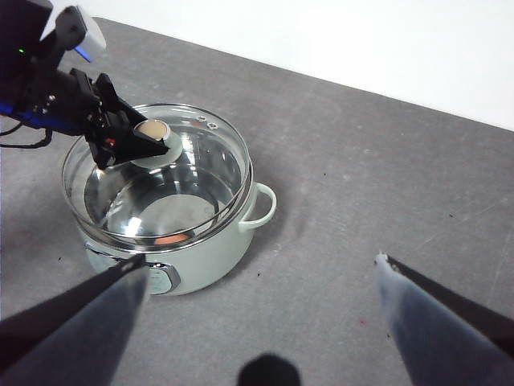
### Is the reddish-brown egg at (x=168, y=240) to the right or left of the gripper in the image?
left

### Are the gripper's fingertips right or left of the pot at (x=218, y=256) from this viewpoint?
right

